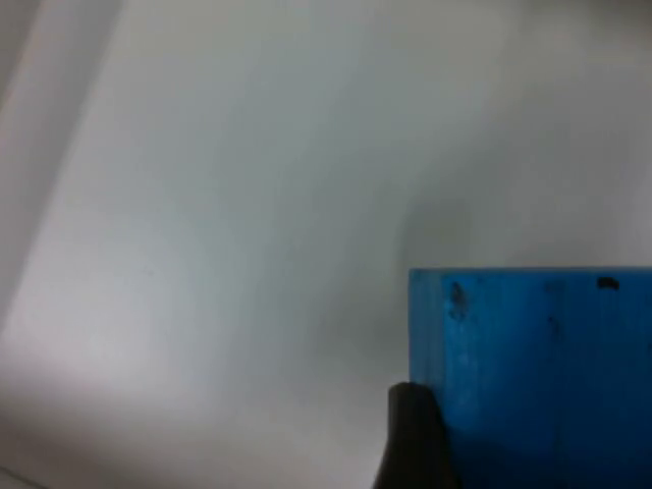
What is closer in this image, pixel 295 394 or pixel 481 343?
pixel 481 343

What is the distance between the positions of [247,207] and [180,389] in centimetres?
6.5

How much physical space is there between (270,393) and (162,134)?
0.327ft

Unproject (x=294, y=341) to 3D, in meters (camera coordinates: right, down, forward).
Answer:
(-0.010, 0.026, 0.201)

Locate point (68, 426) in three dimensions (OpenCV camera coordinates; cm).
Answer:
(-8.3, 5.3, 20.3)

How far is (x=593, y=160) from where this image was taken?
20.3 centimetres

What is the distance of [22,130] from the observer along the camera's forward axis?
22.9 centimetres

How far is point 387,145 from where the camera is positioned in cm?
21.3

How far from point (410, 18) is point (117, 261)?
0.13 metres

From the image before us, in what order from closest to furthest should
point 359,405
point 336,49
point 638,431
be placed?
point 638,431 < point 359,405 < point 336,49

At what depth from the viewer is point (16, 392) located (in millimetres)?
207

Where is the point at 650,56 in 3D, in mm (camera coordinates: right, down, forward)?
(108, -68, 208)

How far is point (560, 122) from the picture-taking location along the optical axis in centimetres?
20.6

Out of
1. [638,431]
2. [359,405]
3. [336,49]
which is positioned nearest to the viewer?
[638,431]

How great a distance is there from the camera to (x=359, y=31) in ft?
0.73

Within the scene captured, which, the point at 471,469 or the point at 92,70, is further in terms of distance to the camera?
the point at 92,70

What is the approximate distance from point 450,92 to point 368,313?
8.1 cm

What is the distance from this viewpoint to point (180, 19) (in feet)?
0.76

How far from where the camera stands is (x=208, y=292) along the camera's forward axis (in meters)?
0.21

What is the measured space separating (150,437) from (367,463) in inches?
2.73

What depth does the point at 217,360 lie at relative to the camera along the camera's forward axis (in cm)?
20.3

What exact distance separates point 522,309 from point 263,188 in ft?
0.43

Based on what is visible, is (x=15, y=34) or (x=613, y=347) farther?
(x=15, y=34)
